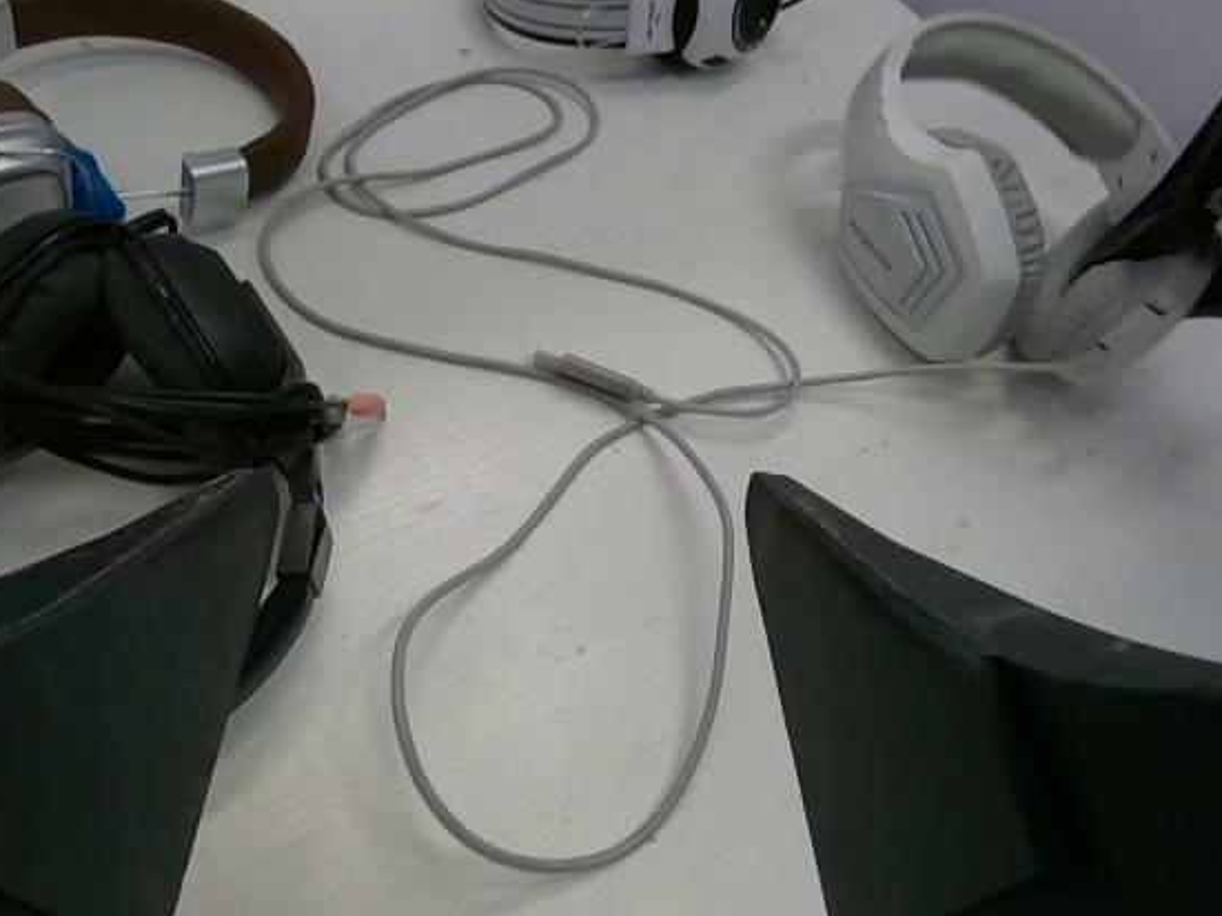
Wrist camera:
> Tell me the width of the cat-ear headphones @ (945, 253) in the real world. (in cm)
I'd put it at 18.7cm.
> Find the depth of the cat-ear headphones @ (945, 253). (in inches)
It's about 15.9in away.
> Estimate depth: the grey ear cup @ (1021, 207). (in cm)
39.9cm, roughly.
